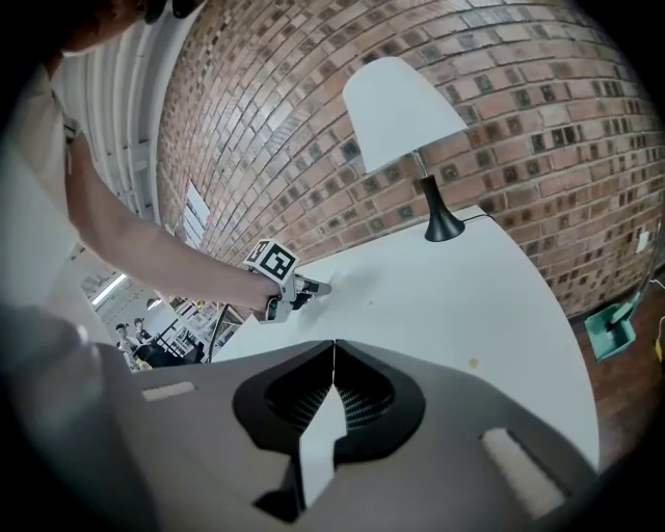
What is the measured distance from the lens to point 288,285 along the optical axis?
0.292 m

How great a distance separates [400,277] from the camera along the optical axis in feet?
0.966

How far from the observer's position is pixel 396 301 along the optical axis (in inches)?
9.87

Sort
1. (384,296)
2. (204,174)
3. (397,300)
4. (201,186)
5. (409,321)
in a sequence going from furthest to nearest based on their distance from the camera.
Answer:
1. (201,186)
2. (204,174)
3. (384,296)
4. (397,300)
5. (409,321)

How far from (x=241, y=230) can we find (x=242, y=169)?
36.1 cm

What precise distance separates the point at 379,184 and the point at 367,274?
27.3 cm

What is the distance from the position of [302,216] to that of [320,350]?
585mm

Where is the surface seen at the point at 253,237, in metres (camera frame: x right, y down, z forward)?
(-0.459, -0.158, 0.824)

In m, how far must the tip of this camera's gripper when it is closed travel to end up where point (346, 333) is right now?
0.165

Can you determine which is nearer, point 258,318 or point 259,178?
point 258,318

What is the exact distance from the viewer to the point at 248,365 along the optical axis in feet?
0.214

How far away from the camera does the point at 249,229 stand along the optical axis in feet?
2.607

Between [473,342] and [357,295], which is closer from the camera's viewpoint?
[473,342]

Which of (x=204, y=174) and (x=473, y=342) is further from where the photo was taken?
(x=204, y=174)

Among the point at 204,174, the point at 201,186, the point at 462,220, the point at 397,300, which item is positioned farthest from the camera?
the point at 201,186

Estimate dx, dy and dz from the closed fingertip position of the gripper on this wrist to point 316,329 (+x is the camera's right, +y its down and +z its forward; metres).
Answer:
(-0.029, 0.079, 0.200)

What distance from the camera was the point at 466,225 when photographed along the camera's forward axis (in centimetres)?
29.3

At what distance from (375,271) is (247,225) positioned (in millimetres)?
749

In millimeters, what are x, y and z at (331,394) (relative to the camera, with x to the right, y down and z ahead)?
(-3, 170, 172)

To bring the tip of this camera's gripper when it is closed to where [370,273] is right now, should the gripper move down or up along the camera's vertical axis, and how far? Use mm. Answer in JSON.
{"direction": "up", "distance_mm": 33}

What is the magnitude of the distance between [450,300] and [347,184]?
429 mm

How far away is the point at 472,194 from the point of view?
325mm

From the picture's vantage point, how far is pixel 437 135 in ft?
0.525

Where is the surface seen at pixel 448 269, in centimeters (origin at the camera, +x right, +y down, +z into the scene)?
(19.6, 0.7, 23.5)

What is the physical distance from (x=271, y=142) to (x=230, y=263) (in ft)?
3.408

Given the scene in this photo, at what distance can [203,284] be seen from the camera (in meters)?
0.203

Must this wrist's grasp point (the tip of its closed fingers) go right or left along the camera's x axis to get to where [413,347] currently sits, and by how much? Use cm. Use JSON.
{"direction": "right", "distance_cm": 10.5}
